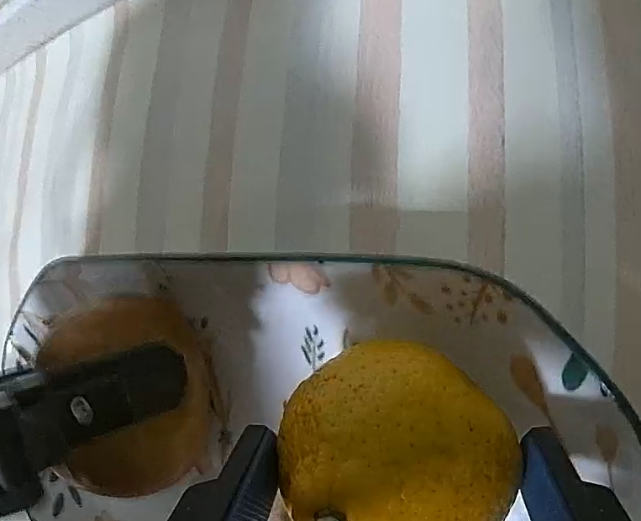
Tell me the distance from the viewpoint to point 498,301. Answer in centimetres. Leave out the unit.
11.8

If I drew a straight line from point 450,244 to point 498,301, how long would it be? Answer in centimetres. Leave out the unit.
3.7

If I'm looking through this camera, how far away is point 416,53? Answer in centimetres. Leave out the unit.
16.2

